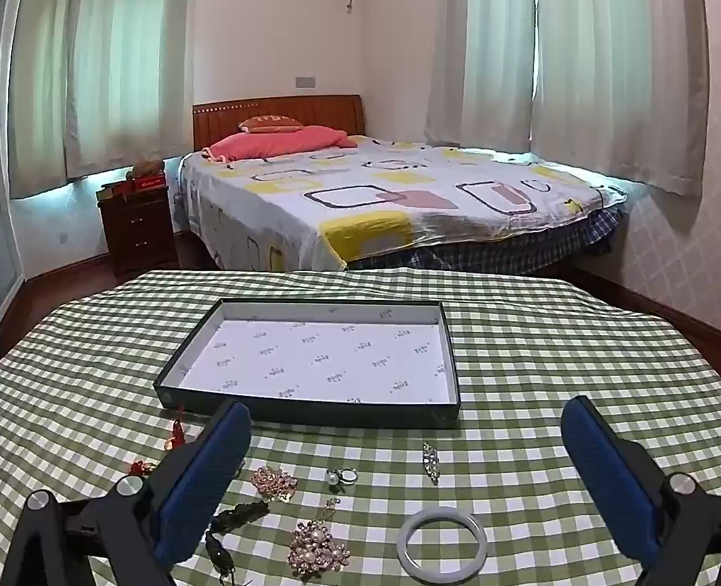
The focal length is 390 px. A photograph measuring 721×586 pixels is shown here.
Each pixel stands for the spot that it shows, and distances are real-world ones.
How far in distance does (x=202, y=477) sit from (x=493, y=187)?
1.30 metres

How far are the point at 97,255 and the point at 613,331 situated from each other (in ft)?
9.24

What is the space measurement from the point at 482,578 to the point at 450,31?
95.65 inches

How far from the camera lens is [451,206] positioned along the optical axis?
977 millimetres

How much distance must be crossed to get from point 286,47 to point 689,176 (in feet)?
8.89

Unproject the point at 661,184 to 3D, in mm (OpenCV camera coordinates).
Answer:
(1228, -460, 1181)

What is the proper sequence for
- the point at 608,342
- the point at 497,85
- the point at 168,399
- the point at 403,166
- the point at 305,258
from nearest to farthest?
the point at 168,399, the point at 608,342, the point at 305,258, the point at 403,166, the point at 497,85

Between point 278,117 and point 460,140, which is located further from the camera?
point 278,117

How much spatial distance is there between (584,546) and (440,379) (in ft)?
0.81

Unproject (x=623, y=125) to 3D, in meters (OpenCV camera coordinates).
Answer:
(1.091, -0.727, 1.233)

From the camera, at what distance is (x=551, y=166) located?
163.8cm

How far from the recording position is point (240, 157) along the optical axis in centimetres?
208.1

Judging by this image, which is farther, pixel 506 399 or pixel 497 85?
pixel 497 85

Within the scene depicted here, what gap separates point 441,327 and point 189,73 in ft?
8.09

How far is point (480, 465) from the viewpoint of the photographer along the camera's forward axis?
1.027 ft

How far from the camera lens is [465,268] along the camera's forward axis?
1.00 meters

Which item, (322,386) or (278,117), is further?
(278,117)

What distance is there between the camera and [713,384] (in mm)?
349

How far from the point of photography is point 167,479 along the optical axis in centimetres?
7.2

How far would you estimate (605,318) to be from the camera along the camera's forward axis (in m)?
0.53

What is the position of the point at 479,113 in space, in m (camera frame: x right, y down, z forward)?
(0.628, -0.992, 1.873)

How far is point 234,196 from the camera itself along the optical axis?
1.24m

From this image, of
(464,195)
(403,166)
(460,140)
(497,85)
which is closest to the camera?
(464,195)
